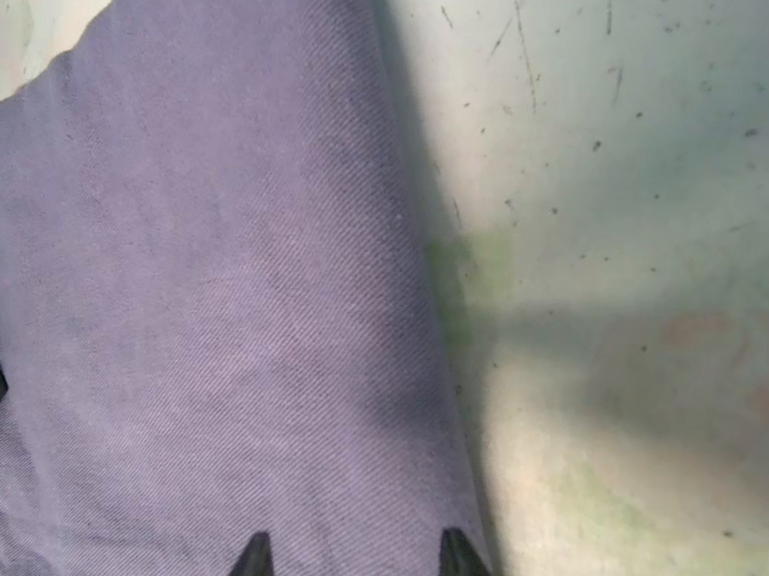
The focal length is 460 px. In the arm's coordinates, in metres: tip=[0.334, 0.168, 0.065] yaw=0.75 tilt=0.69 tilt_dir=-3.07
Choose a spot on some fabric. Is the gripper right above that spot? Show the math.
Fabric: pixel (155, 239)
Going straight down, the gripper lands at: (412, 479)
Offset right in the image ≈ -0.094 m
Offset up in the image ≈ 0.062 m
Image right, in the arm's axes = (cos(yaw), sin(yaw)) = (cos(0.75), sin(0.75)) = (0.732, 0.682)
Image up, in the arm's axes = (-sin(yaw), cos(yaw)) = (-0.682, 0.732)
Move = offset right × image right + offset up × image up = -0.094 × (0.732, 0.682) + 0.062 × (-0.682, 0.732) = (-0.111, -0.019) m
Target = tip + move = (0.334, 0.168) + (-0.111, -0.019) = (0.223, 0.149) m
Length of the move = √((-0.111)² + (-0.019)²) = 0.113 m
Lined up (within 0.02 m)? 0.113 ≥ 0.02, so no
